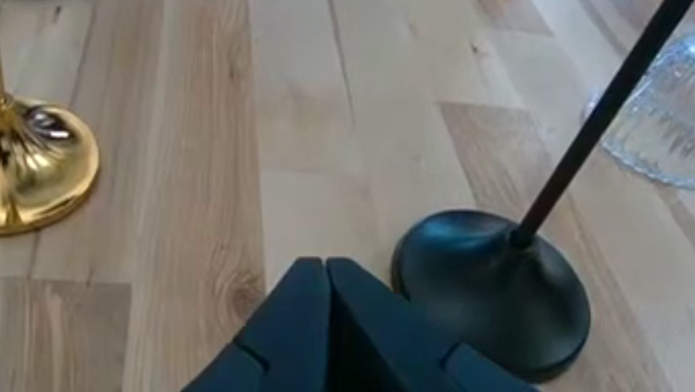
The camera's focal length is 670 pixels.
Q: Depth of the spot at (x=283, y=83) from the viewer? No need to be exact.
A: 12 in
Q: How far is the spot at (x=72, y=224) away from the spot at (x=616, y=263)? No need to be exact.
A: 8 in
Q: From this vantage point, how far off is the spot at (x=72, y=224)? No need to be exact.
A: 9 in
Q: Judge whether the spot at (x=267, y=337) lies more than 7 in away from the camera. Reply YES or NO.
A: NO
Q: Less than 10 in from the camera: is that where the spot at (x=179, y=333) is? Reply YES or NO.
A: YES
